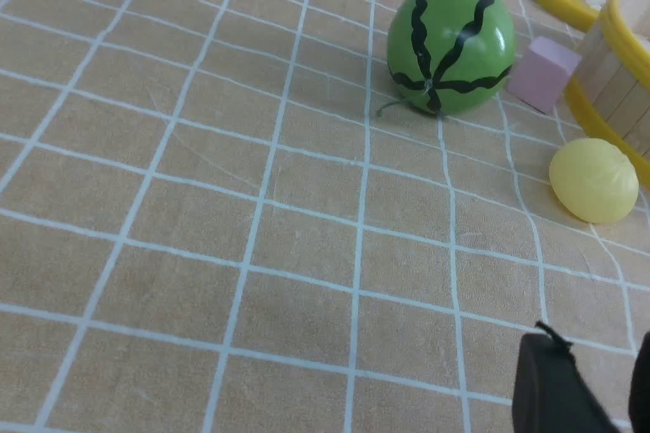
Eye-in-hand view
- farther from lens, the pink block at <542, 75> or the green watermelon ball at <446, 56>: The pink block.
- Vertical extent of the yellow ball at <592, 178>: 1.3 in.
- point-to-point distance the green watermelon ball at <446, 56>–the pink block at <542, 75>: 4.5 in.
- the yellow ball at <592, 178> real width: 2.1 in.
